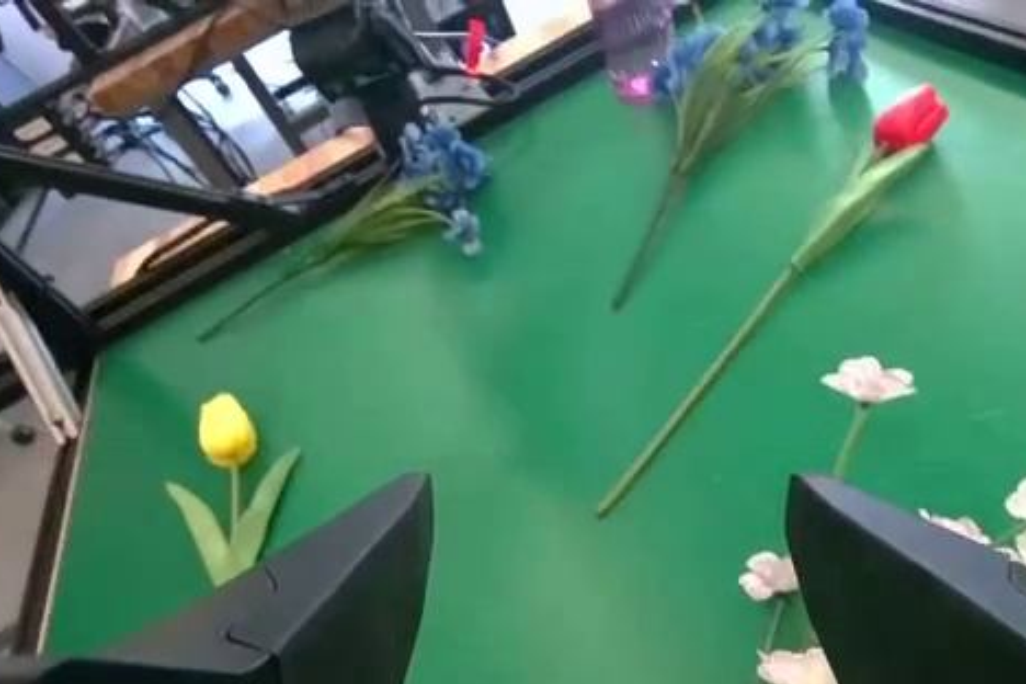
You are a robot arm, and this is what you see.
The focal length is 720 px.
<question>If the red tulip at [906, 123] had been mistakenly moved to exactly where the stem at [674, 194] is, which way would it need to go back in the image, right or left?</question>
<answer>Right</answer>
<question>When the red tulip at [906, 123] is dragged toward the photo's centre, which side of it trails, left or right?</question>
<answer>Right</answer>
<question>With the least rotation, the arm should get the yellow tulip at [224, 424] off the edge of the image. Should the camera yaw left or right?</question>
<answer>Right</answer>
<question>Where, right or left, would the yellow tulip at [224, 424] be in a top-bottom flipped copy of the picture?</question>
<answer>Left</answer>
